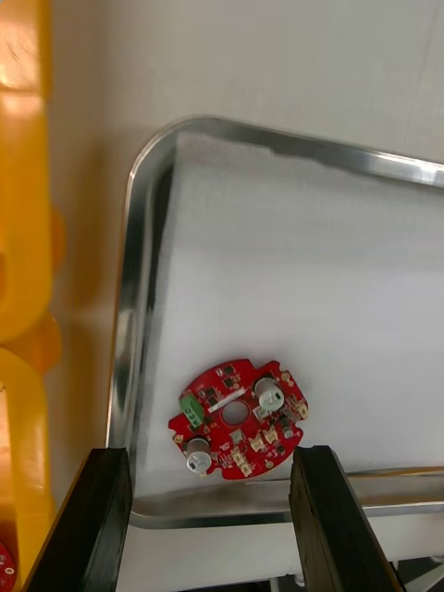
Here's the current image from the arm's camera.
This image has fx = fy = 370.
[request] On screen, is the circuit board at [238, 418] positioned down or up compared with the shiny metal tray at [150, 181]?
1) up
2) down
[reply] 2
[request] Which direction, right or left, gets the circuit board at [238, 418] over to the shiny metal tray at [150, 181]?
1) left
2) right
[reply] 1
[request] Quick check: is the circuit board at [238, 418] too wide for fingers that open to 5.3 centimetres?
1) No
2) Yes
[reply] 2
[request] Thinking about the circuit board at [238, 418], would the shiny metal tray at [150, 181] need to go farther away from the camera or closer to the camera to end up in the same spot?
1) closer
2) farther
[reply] 2
